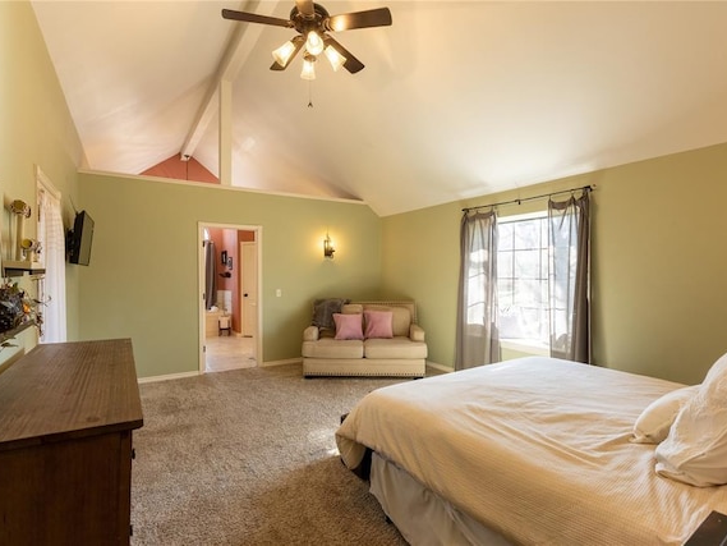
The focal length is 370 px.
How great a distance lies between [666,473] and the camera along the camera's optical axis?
4.11 ft

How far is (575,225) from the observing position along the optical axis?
3.65m

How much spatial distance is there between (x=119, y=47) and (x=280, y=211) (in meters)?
2.75

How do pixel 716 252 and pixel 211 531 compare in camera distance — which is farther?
pixel 716 252

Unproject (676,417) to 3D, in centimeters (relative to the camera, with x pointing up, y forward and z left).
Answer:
(-54, 141, -117)

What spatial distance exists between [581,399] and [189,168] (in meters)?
7.55

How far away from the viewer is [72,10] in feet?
7.43

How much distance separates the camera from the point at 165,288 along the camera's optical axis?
14.9 ft

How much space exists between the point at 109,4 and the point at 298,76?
189 centimetres

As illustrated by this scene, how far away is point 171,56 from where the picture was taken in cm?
340

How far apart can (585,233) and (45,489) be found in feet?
13.2

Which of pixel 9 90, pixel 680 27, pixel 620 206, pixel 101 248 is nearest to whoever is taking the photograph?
pixel 9 90

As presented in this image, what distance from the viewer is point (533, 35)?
2604 millimetres

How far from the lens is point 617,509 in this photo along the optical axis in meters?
1.11

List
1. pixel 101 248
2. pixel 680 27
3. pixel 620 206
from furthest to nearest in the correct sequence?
pixel 101 248, pixel 620 206, pixel 680 27

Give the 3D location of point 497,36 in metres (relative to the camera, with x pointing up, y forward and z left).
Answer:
(1.72, 2.70, -0.97)

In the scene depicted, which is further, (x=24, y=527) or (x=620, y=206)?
(x=620, y=206)

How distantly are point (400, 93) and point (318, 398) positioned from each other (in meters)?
3.19

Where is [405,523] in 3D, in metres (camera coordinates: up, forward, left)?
(-1.24, 1.82, -0.21)

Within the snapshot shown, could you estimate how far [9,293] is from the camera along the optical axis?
3.83ft

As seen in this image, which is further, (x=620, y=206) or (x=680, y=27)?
(x=620, y=206)

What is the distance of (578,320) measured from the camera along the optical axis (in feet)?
11.6

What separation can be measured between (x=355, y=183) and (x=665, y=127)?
3.69 meters
